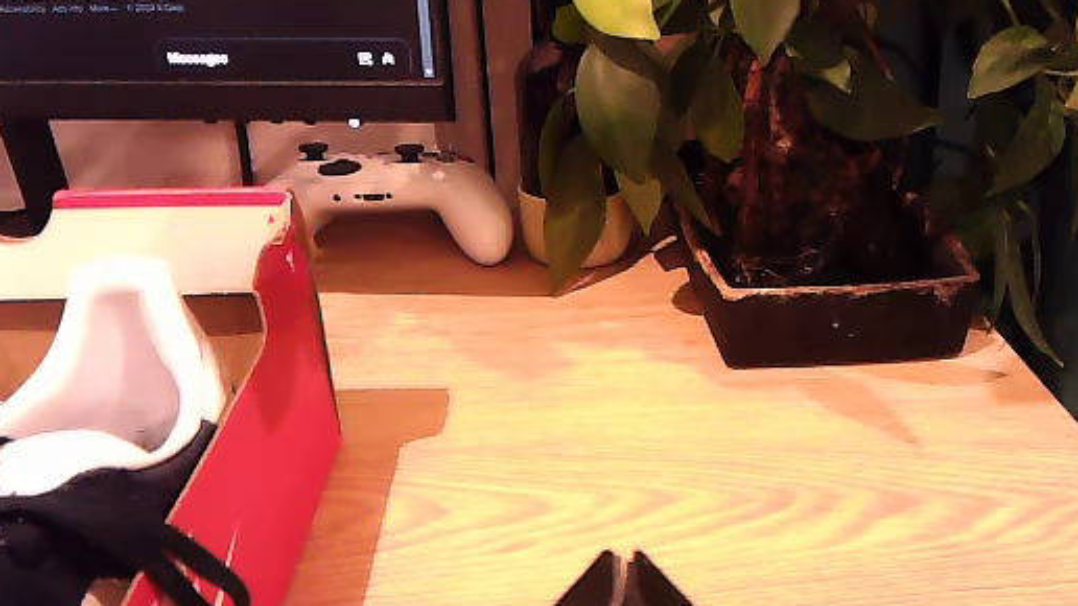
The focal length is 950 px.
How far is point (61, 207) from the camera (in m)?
0.342
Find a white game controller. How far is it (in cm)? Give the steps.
Location: (408, 180)
Endpoints: (285, 171), (510, 216)
Span in pixels = √((510 − 285)² + (216 − 171)²) = 229 px
True span ≈ 13.9 cm
Distance = focal length × true span / span in pixels = 950 × 13.9 / 229 = 57.7 cm
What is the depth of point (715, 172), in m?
0.463
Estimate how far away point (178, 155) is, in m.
0.590
